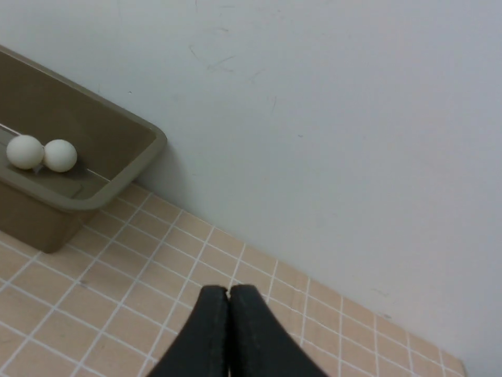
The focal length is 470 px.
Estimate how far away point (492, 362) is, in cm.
62.2
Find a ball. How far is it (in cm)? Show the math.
Location: (25, 151)
Endpoints: (25, 135), (25, 169)
Size in the image = 169 - 135 = 34 px
Actual size: about 4.0 cm
Distance = focal length * actual size / size in the image = 470 * 4.0 / 34 = 55.3 cm
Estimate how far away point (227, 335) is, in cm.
9.5
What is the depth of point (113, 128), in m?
0.60
